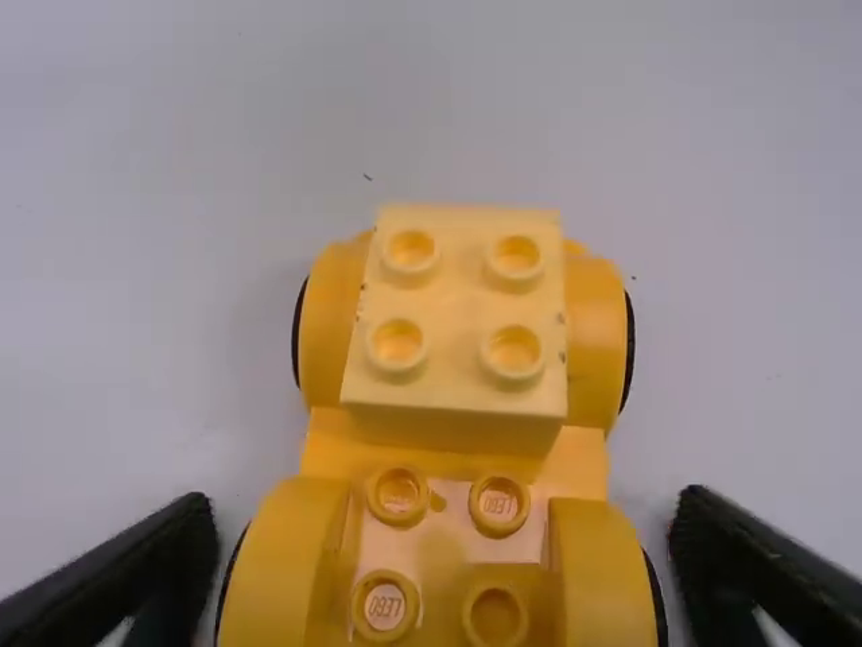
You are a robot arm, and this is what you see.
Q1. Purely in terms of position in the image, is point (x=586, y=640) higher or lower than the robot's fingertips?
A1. lower

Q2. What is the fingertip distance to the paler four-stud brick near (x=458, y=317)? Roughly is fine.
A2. 4 centimeters

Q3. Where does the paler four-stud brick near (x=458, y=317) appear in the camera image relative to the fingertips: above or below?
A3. above

